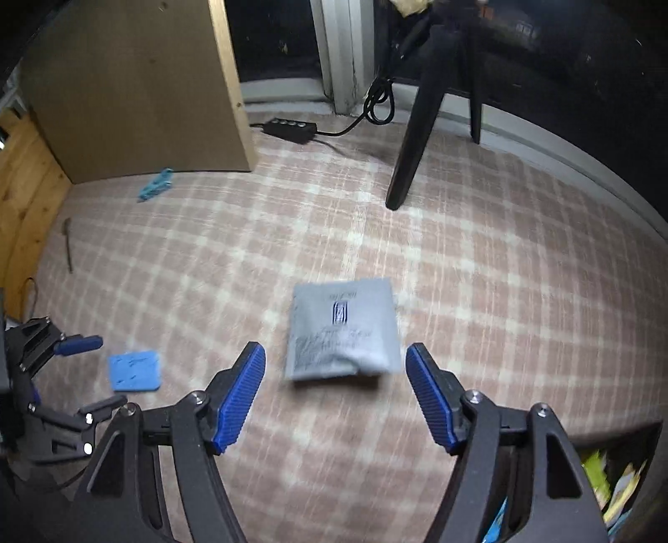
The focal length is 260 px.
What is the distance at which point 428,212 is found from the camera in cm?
21.4

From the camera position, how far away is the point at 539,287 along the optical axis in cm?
18.0

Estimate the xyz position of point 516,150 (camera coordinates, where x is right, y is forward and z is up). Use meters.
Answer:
(0.229, 0.230, 0.163)

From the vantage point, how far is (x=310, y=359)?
0.530 ft

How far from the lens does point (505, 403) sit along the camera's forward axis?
155mm

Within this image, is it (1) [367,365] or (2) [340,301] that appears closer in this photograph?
(1) [367,365]

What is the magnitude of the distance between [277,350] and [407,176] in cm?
17.4

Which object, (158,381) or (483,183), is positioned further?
(483,183)

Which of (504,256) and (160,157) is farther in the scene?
(160,157)

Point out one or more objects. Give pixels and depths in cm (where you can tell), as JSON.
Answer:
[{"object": "thin dark stick", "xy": [68, 247]}, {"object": "power strip", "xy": [292, 128], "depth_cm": 25.3}, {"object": "black chair leg", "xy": [413, 138], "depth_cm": 16.7}, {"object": "cardboard box", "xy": [134, 88]}, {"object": "grey foil pouch", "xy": [342, 330], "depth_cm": 16.9}]

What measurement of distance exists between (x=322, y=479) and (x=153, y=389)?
173 mm

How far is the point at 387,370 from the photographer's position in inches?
6.02

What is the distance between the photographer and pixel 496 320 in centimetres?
17.8

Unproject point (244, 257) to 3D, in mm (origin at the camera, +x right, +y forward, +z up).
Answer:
(-80, 218, 19)

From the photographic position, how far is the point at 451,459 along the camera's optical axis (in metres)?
0.147

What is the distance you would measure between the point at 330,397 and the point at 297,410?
28 mm

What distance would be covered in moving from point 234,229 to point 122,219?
213mm

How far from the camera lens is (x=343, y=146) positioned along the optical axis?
25.0 cm
